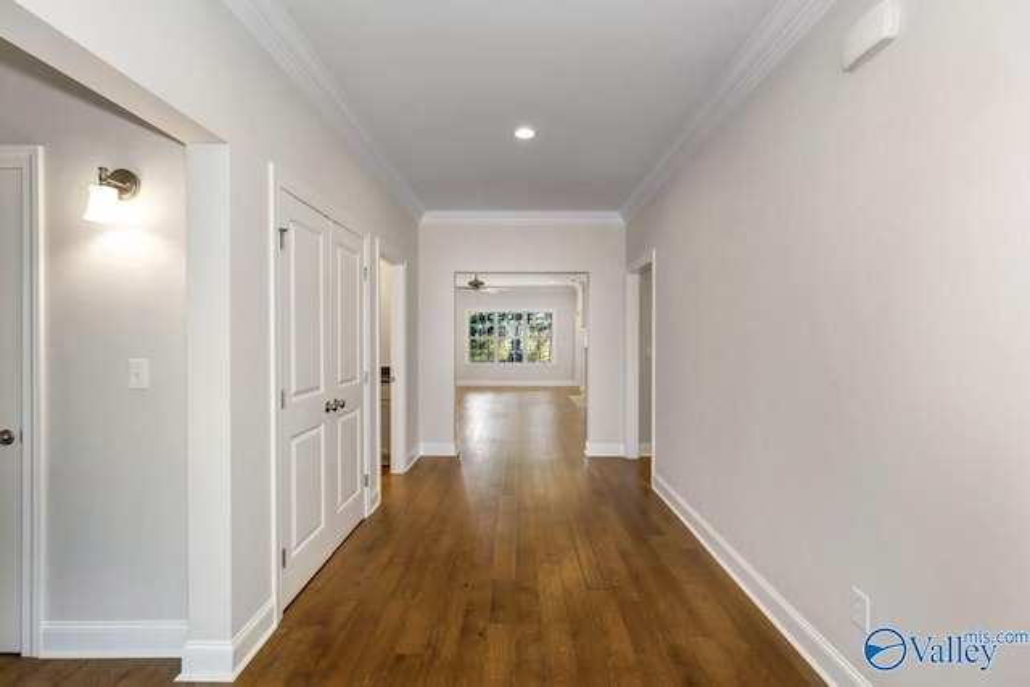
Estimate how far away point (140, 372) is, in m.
2.141
